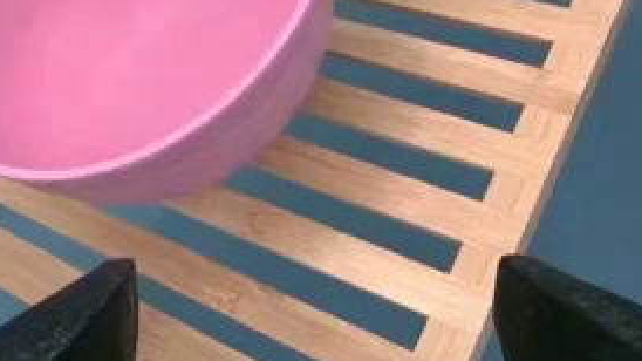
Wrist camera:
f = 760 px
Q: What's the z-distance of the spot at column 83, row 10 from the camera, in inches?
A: Roughly 11.3 inches.
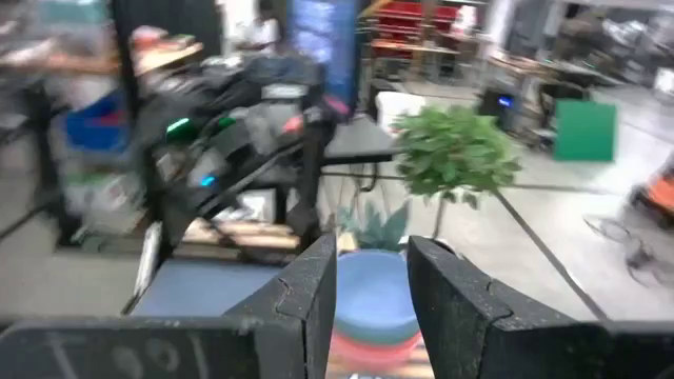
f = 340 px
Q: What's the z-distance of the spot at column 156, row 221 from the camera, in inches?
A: Roughly 33.1 inches.
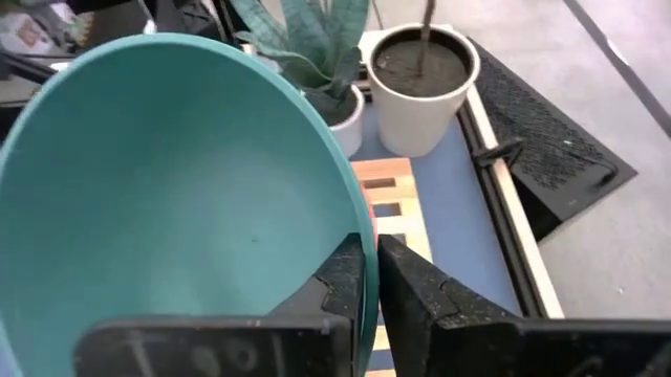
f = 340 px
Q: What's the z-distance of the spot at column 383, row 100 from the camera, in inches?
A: Roughly 16.6 inches.
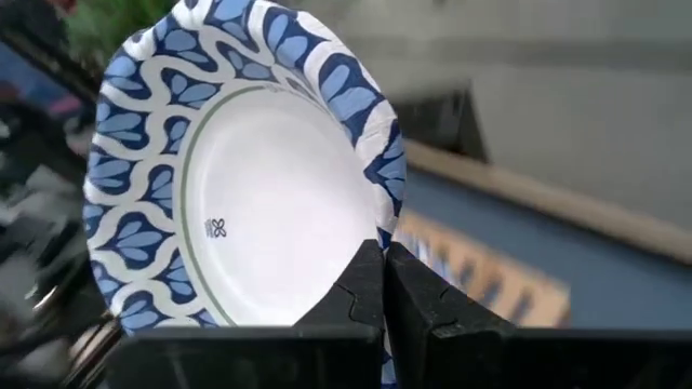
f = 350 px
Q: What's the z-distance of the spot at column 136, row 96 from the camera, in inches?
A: Roughly 7.0 inches.
